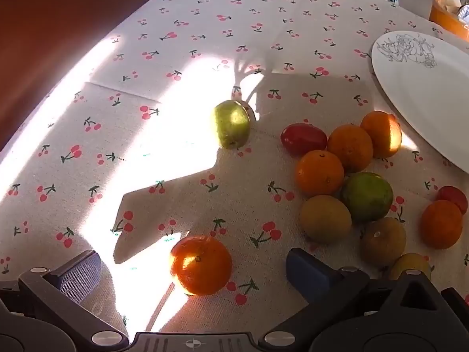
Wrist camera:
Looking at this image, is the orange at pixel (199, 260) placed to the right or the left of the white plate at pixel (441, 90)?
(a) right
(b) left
b

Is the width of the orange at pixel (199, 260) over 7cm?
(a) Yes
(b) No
b

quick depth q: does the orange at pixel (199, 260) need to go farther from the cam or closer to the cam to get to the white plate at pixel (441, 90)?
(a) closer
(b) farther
b

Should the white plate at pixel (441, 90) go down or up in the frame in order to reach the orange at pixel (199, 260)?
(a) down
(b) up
a

